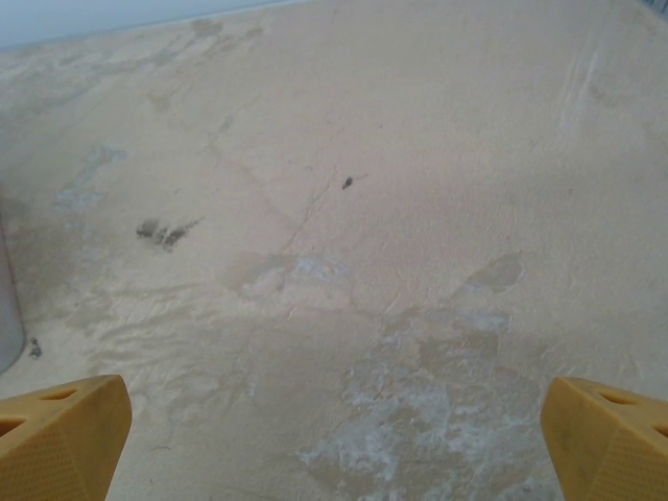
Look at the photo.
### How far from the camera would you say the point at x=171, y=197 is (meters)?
0.223 metres

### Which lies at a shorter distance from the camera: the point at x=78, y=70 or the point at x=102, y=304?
the point at x=102, y=304

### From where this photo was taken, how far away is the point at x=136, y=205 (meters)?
0.224 metres

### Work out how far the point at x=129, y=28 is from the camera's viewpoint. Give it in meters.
0.381 metres

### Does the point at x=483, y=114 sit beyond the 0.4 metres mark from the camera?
no

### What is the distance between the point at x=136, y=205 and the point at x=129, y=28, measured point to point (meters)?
0.256 metres

